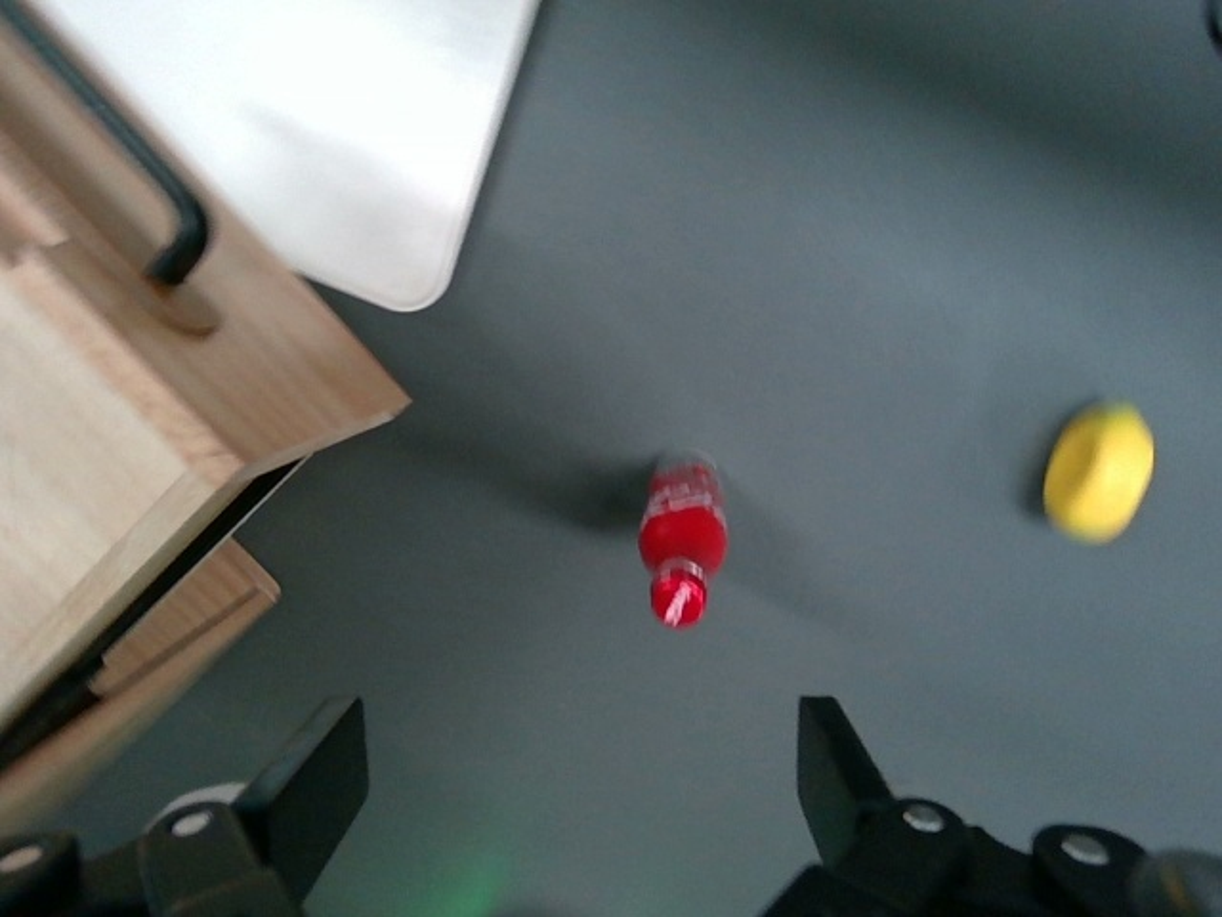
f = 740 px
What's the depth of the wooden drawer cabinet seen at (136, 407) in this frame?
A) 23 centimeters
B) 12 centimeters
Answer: A
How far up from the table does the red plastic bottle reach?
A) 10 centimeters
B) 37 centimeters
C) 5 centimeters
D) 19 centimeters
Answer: D
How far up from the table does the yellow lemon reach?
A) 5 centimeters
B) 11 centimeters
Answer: A
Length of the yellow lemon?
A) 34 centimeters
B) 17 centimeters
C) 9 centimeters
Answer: C
